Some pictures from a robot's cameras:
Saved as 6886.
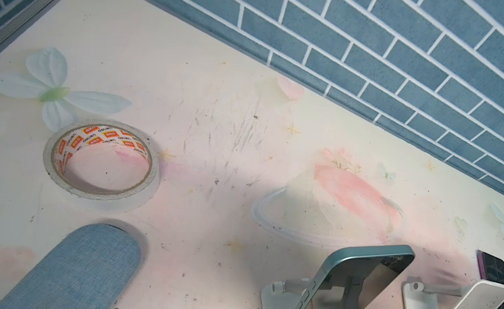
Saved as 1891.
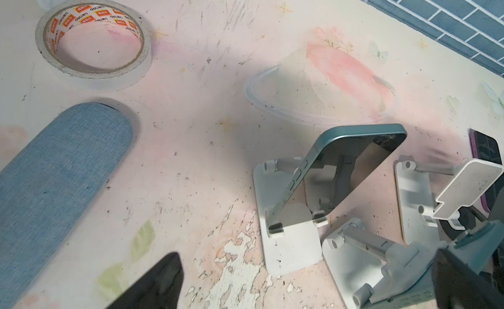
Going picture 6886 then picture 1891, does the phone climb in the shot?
Yes.
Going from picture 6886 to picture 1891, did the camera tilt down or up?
Down.
